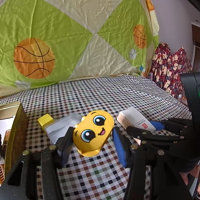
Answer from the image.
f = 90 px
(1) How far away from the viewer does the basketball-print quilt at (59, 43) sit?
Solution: around 26.5 cm
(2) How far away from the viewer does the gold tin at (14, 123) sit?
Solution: around 11.3 cm
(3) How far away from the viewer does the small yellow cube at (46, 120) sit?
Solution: around 16.1 cm
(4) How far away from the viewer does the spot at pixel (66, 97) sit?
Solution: around 28.9 cm
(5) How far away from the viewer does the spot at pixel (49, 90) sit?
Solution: around 32.1 cm
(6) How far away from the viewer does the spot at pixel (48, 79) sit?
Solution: around 31.6 cm
